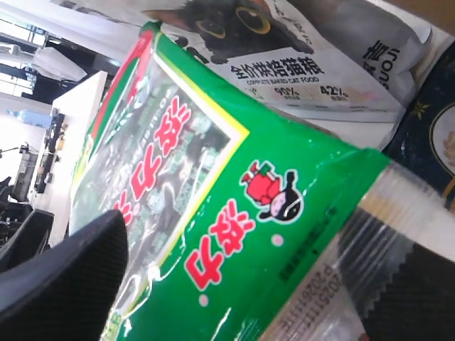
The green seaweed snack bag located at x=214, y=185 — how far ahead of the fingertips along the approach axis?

0.5 inches in the pointing direction.

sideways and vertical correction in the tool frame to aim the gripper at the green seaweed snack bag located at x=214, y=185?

The gripper should go 0.2 inches left and 0.8 inches up.

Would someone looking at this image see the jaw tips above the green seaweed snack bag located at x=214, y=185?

No.

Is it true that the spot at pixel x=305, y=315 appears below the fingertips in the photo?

Yes.

